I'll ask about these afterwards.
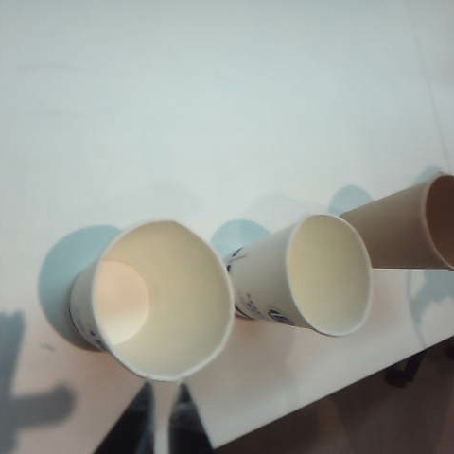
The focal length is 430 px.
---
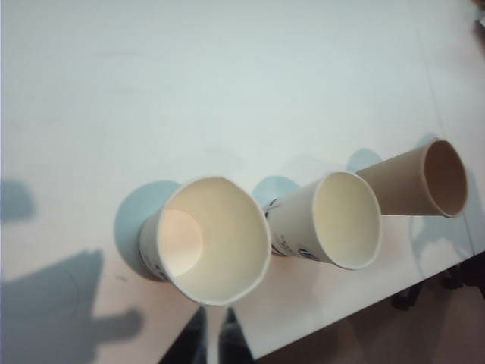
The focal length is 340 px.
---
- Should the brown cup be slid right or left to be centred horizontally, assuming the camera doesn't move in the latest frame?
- Left.
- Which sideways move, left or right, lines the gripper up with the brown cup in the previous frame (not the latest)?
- Right.
